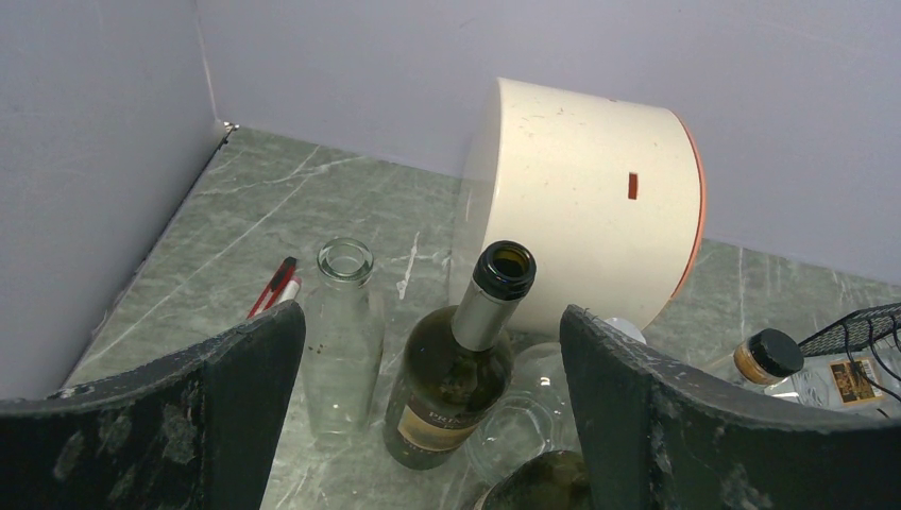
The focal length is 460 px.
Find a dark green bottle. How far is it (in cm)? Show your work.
Position in the image: (452, 381)
Edge pixels: (409, 339), (510, 369)
Apparent size = sqrt((510 - 409)^2 + (369 - 339)^2) = 105 px
True size ≈ 6.8 cm
Depth = focal length * true size / apparent size = 460 * 6.8 / 105 = 29.8 cm
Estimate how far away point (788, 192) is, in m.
0.629
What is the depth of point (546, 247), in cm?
35.4
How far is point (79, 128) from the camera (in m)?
0.401
